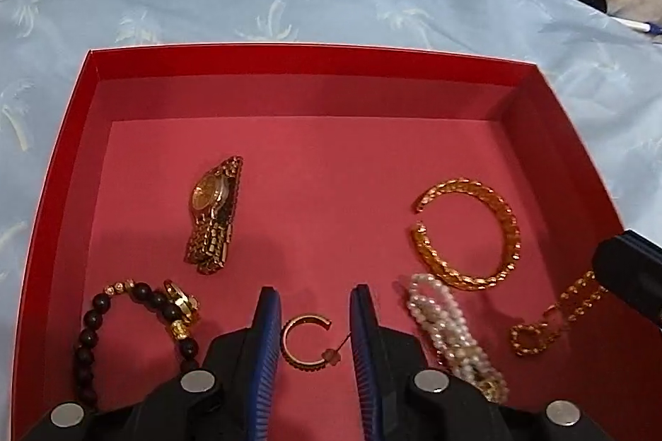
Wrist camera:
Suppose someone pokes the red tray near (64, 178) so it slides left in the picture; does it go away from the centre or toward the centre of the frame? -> away from the centre
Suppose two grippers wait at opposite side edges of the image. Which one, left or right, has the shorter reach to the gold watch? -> left
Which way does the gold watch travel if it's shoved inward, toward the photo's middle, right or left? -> right
